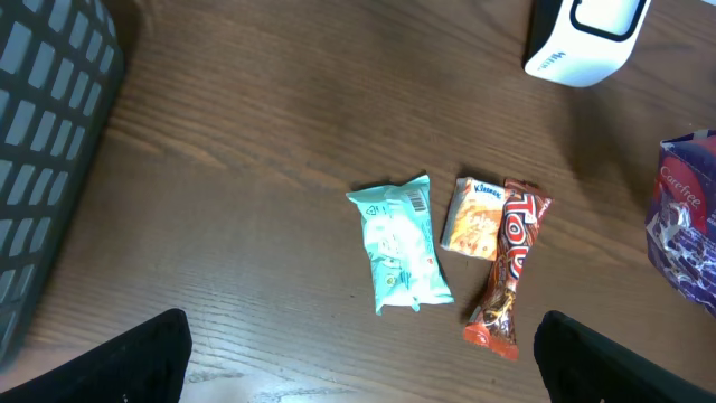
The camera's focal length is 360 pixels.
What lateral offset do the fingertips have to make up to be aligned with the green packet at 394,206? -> right: 3.1 cm
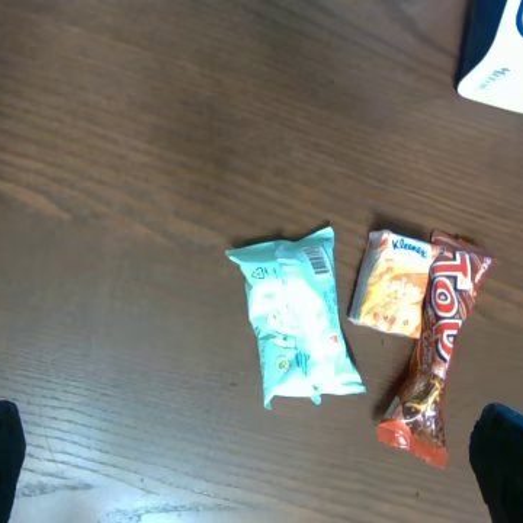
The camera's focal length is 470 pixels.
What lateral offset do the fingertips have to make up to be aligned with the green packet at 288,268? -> right: 3.1 cm
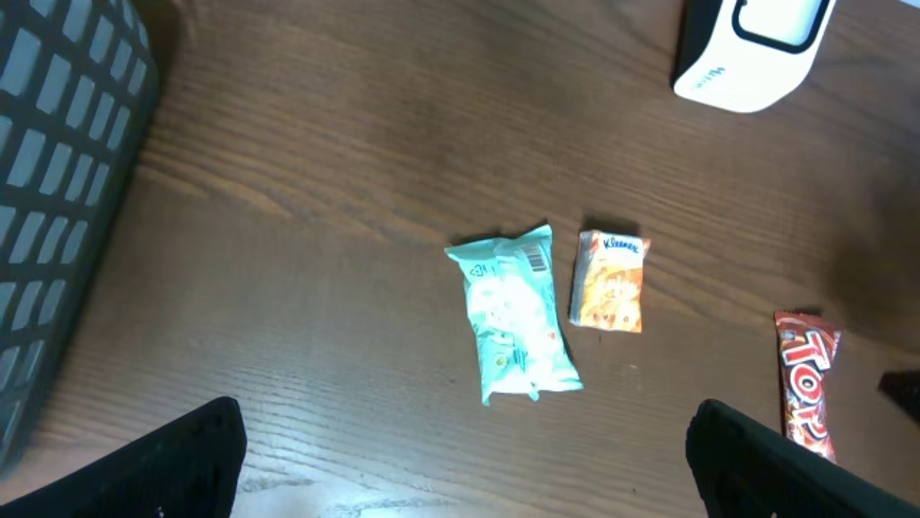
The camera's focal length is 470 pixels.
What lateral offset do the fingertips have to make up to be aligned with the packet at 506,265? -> right: 3.1 cm
